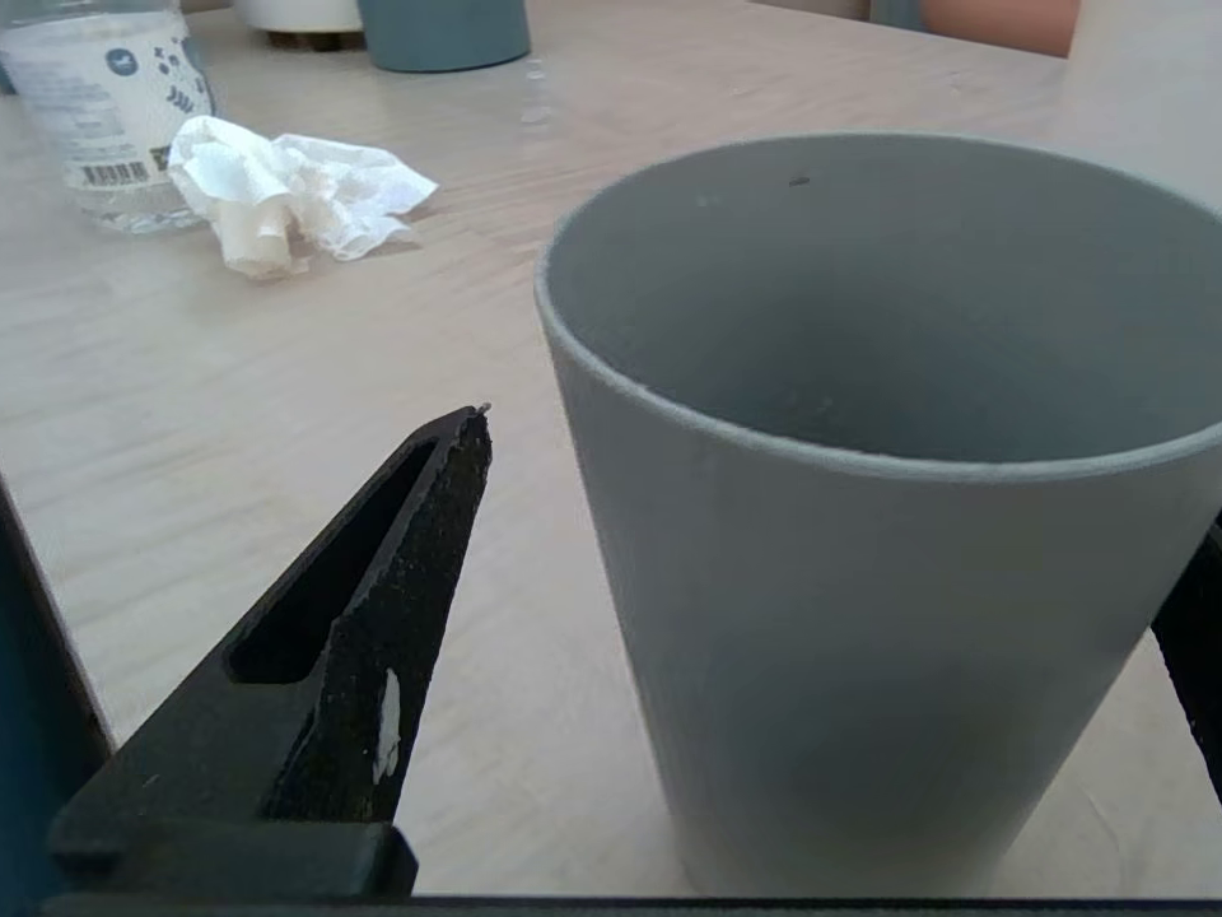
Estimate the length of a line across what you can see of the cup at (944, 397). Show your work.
Actual size ≈ 8.3 cm
Edges: (877, 134), (1045, 790)
Size in pixels = √((1045 - 877)² + (790 - 134)²) = 677 px
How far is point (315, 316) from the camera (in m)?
0.31
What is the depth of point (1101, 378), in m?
0.10
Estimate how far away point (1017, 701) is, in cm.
7.9
